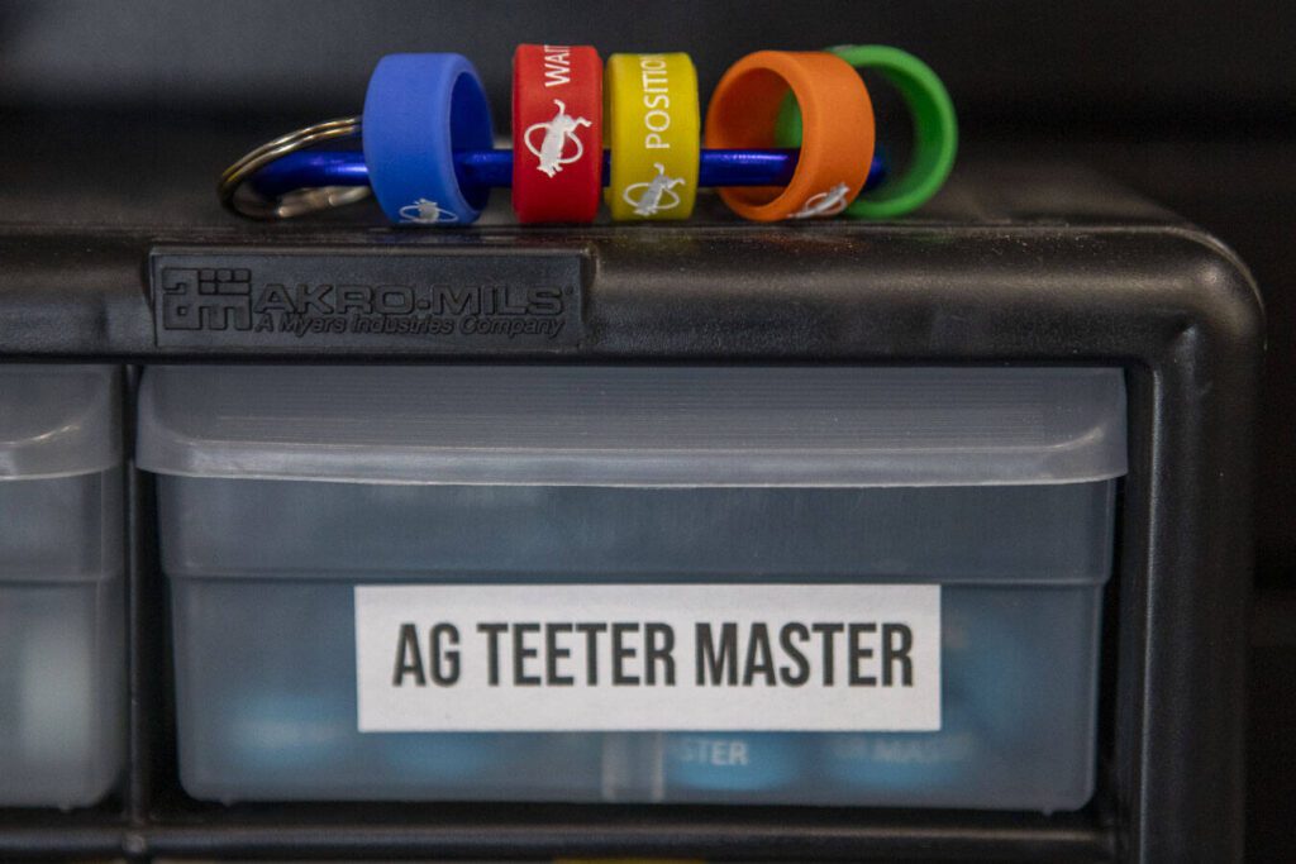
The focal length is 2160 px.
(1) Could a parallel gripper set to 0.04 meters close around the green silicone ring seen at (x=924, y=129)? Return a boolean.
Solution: True
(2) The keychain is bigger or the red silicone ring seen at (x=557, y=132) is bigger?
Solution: keychain
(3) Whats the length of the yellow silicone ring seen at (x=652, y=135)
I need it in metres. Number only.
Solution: 0.020
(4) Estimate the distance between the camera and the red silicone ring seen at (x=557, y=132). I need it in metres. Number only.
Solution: 0.253
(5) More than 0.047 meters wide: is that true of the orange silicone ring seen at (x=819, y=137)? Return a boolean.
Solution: False
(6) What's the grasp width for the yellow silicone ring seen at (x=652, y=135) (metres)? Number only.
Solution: 0.011
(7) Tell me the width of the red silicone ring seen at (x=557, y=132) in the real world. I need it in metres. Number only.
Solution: 0.010
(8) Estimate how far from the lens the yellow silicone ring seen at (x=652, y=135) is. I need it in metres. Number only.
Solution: 0.256
